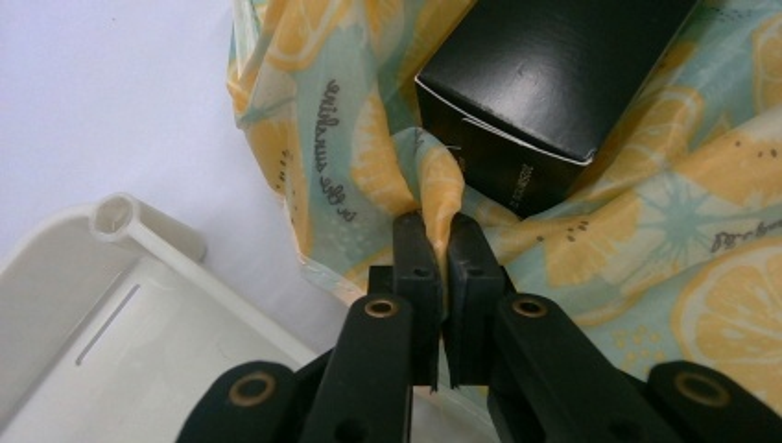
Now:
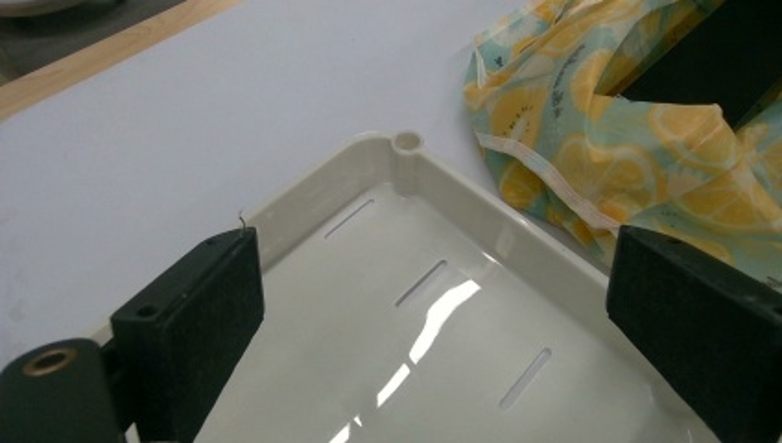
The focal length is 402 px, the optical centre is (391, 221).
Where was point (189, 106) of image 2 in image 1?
out of view
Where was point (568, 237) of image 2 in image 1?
hidden
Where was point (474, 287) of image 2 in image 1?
hidden
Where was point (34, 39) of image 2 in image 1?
out of view
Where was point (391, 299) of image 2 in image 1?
out of view
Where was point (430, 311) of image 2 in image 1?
out of view
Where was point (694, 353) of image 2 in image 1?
on the gripper
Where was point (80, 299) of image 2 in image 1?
out of view
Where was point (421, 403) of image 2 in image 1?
out of view
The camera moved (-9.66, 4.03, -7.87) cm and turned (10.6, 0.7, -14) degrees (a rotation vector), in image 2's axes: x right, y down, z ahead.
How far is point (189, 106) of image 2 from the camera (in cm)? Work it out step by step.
Same point in image 1: out of view, so can't triangulate
Depth ≈ 28.1 cm
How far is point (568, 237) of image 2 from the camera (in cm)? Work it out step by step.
Same point in image 1: hidden, so can't triangulate
Depth ≈ 20.9 cm
